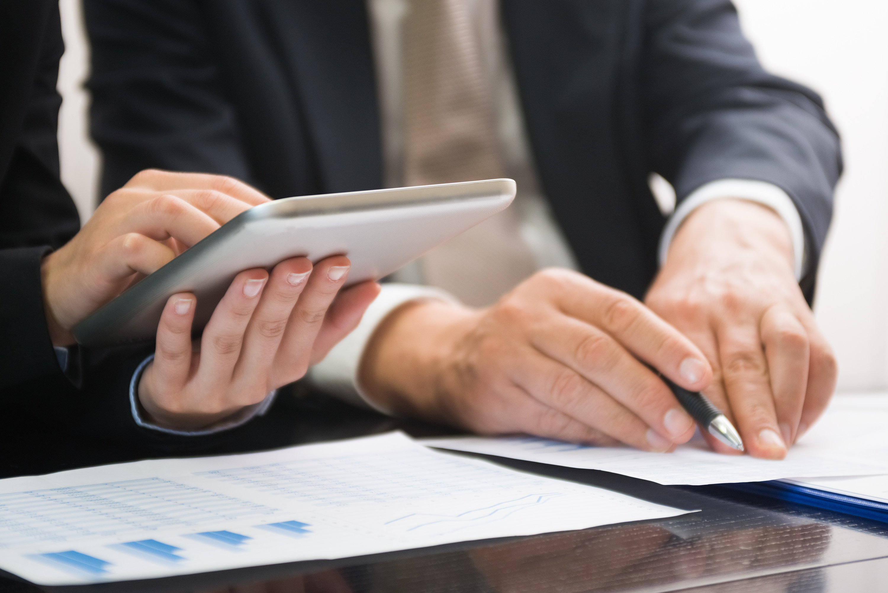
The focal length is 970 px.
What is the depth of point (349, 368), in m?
0.681
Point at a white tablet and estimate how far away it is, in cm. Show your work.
Pixel: (307, 235)
Endpoints: (76, 325), (513, 182)
Apparent size = sqrt((513 - 76)^2 + (325 - 182)^2) = 460 px
Actual size: about 20.6 cm
Distance from the camera = focal length * actual size / apparent size = 970 * 20.6 / 460 = 43.4 cm
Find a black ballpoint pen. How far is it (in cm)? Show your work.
Pixel: (707, 415)
Endpoints: (661, 375), (742, 448)
Apparent size = sqrt((742 - 661)^2 + (448 - 375)^2) = 109 px
Actual size: about 5.7 cm
Distance from the camera = focal length * actual size / apparent size = 970 * 5.7 / 109 = 50.7 cm
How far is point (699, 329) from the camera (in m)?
0.590
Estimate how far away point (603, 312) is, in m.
0.549
